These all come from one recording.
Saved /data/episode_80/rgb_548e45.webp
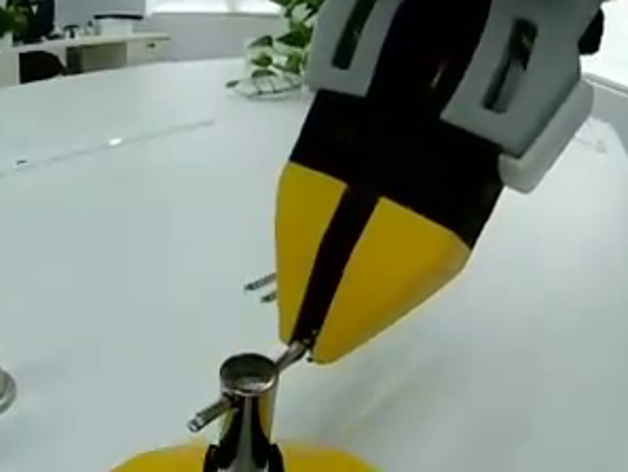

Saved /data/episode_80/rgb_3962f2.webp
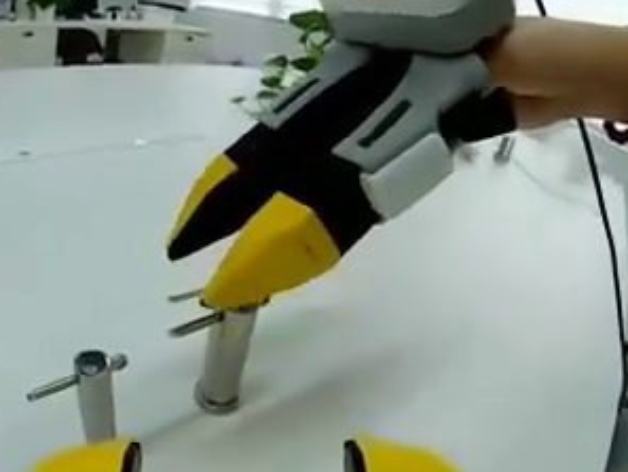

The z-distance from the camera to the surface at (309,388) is 0.238 m.
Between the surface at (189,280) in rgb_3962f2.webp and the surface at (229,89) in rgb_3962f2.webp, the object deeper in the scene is the surface at (229,89) in rgb_3962f2.webp.
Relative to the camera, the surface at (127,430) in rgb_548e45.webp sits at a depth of 0.141 m.
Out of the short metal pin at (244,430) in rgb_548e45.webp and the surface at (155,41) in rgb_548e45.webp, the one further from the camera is the surface at (155,41) in rgb_548e45.webp.
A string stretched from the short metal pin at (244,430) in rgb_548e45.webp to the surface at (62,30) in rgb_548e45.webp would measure 4.097 m.
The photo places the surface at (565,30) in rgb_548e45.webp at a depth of 0.086 m.
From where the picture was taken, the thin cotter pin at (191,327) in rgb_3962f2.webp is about 0.173 m away.
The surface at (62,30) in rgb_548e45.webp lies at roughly 3.106 m from the camera.
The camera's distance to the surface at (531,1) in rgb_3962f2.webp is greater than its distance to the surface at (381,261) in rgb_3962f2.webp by 1.589 m.
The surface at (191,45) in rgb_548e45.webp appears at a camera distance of 3.547 m.
